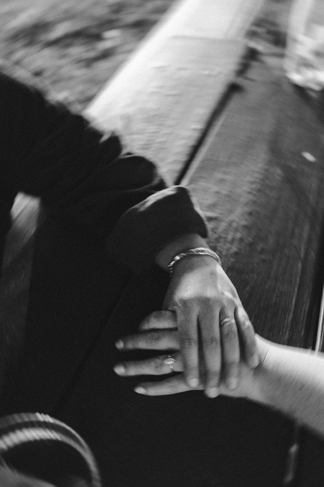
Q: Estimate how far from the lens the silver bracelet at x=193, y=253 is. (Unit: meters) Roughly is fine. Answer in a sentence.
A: The distance from the camera to the silver bracelet at x=193, y=253 is 0.78 meters.
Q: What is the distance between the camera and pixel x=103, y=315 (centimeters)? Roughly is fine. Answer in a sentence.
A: The distance between the lens and pixel x=103, y=315 is 78 centimeters.
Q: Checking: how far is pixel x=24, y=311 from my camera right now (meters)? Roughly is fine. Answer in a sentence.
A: The camera sees pixel x=24, y=311 at a depth of 0.78 meters.
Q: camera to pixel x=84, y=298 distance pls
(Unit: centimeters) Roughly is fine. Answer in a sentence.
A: The depth of pixel x=84, y=298 is 78 centimeters.
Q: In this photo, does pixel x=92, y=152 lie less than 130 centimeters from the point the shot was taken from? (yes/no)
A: Yes
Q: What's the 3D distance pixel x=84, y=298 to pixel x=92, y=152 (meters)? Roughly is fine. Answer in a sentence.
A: Going straight from pixel x=84, y=298 to pixel x=92, y=152 covers 0.18 meters.
